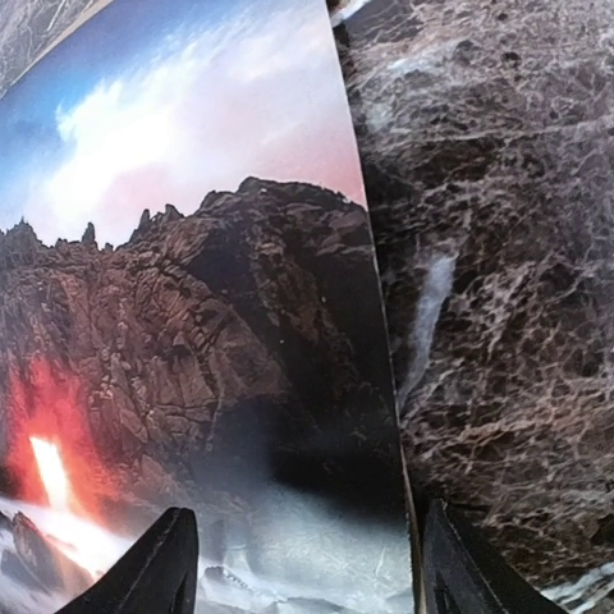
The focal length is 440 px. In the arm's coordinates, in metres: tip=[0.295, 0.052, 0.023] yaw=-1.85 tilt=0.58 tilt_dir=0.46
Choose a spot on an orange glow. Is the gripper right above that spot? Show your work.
Orange glow: at (47, 459)
Going straight down, the gripper lands at: (329, 508)
Error right in the image ≈ -0.128 m
Error up in the image ≈ -0.014 m, after correcting for the viewing angle (in raw pixels, the point is above the landing spot)
Image right, in the arm's axes = (cos(yaw), sin(yaw)) = (cos(-1.85), sin(-1.85)) = (-0.276, -0.961)
Image up, in the arm's axes = (-sin(yaw), cos(yaw)) = (0.961, -0.276)
Move = error right × image right + error up × image up = -0.128 × (-0.276, -0.961) + (-0.014) × (0.961, -0.276) = (0.022, 0.127) m
Goal = tip + move = (0.295, 0.052) + (0.022, 0.127) = (0.317, 0.179) m
Length of the move = √(0.022² + 0.127²) = 0.129 m
Lined up (within 0.02 m)? 0.129 ≥ 0.02, so no
